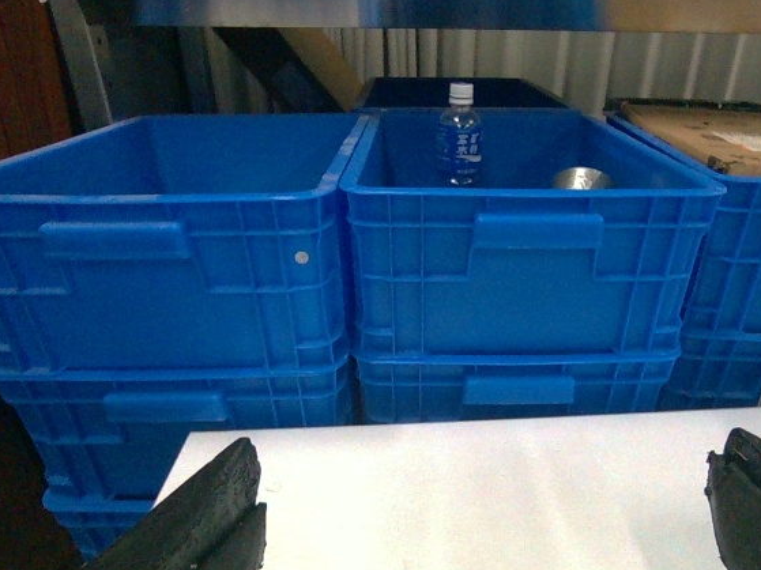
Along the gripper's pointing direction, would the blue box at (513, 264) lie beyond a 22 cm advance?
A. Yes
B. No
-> A
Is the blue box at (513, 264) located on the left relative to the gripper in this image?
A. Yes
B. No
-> B
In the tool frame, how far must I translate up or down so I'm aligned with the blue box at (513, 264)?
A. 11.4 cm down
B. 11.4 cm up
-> A
